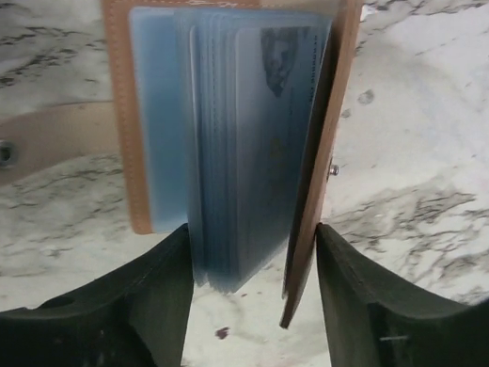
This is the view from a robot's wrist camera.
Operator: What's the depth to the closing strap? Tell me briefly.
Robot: About 14.9 centimeters from the camera.
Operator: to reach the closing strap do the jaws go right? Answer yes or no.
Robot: No
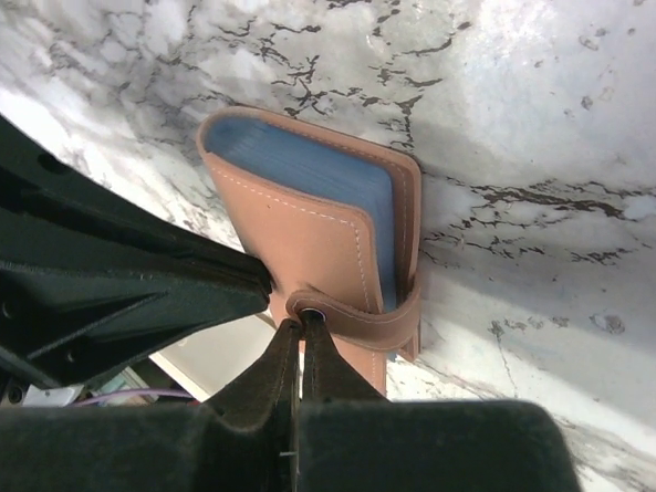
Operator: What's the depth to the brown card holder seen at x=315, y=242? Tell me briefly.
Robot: About 12.4 centimeters from the camera.
